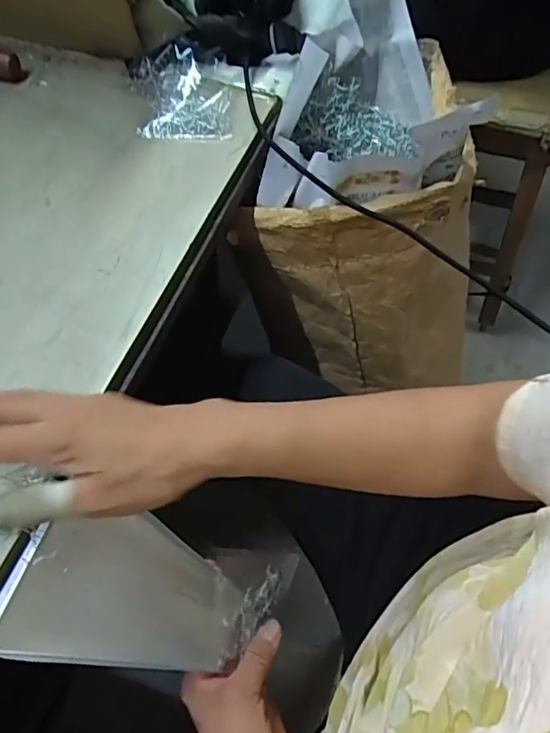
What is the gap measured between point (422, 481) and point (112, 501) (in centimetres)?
20.7

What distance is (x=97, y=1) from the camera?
0.55m

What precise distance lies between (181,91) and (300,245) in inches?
8.08

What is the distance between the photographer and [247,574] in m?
0.42

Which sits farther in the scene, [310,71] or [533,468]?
[310,71]

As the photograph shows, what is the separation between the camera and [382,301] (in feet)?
2.03

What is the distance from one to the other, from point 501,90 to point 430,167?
587 mm

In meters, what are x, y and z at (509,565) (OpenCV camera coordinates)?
(0.149, 0.127, 0.342)

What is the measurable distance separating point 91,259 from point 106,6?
29.5 centimetres

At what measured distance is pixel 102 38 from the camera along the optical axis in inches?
23.08

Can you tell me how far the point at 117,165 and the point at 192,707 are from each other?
0.46m

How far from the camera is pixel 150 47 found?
586 millimetres

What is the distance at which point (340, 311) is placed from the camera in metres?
0.63

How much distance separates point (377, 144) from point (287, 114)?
0.12 meters

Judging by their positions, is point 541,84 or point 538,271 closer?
point 541,84

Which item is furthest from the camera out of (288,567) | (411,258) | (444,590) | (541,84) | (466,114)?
(541,84)

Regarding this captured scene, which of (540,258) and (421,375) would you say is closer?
(421,375)

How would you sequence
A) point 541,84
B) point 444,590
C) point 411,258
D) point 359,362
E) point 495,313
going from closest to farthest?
point 444,590 → point 411,258 → point 359,362 → point 541,84 → point 495,313

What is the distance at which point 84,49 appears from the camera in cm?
60.9

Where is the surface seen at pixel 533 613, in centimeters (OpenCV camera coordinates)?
(12.2, 11.7, 25.4)

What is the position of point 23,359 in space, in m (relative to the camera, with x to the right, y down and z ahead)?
(-0.188, -0.005, 0.400)

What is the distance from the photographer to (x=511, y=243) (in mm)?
1176

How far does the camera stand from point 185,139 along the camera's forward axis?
21.23 inches
